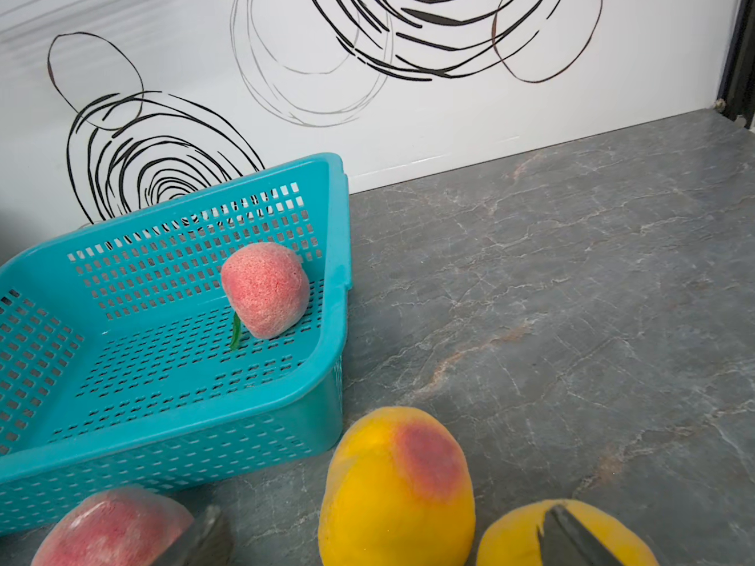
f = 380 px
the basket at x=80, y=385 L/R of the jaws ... Left
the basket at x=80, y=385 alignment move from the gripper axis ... Left by 303 mm, down by 177 mm
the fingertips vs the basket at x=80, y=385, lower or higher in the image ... Lower
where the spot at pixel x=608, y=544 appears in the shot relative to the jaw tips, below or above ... Below
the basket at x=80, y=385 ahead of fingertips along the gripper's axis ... 223 mm
